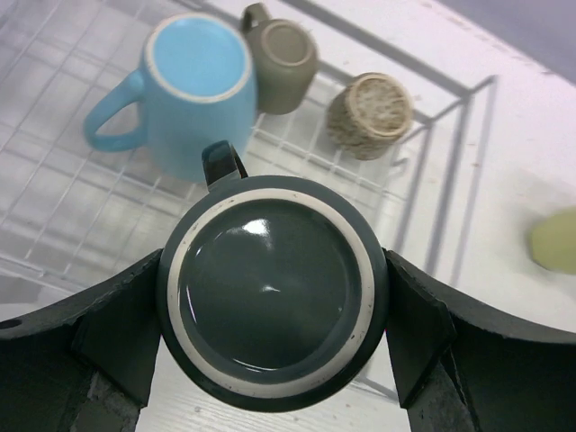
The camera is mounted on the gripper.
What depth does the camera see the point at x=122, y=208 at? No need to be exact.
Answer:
12 inches
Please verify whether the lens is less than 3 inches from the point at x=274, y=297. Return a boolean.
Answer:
false
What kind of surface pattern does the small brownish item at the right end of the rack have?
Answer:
A mottled, speckled pattern
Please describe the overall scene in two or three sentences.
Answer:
A black gripper holds a dark grey-green item with a glossy surface and a pale ring around its rim. Beyond it, a wire rack on a white surface contains a light blue mug, a smaller grey-brown mug and a mottled brownish item. A yellow-green object is partly visible at the right edge.
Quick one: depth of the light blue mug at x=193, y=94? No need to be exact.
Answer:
7 inches
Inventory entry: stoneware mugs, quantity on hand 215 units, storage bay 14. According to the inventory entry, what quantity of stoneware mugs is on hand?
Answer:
215 units
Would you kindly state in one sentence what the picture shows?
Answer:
The picture shows a gripper holding a dark, round-faced item in front of a wire rack that contains mugs.
